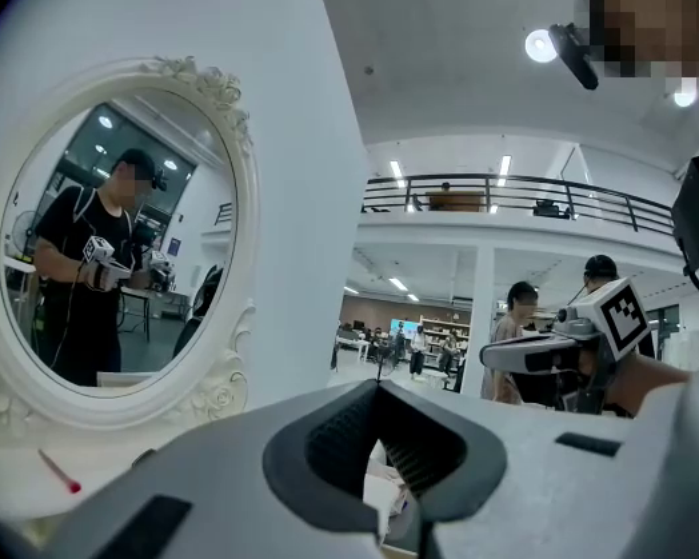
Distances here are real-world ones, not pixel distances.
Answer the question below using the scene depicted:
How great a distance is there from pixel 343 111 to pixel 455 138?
14.595ft

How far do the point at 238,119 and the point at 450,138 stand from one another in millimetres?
5019

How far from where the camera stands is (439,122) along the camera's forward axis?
3.162m

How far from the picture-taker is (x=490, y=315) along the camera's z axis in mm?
2084

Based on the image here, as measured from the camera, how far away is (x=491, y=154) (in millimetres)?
3586

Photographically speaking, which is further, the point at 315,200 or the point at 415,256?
the point at 415,256

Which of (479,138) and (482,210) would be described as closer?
(482,210)

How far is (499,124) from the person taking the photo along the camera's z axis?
8.539ft

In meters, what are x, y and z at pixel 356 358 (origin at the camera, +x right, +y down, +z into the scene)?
(0.182, 2.219, 5.438)

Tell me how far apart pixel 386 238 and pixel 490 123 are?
312.1 cm

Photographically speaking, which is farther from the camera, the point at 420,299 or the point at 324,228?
the point at 420,299

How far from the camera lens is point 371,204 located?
3540mm

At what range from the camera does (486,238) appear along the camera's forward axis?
232.1 cm

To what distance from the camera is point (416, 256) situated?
351.5 cm

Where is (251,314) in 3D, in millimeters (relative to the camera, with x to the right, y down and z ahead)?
(-251, 88, 492)

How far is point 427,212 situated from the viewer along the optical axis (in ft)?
8.984

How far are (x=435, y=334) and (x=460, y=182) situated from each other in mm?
3967

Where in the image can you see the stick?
[58, 472]
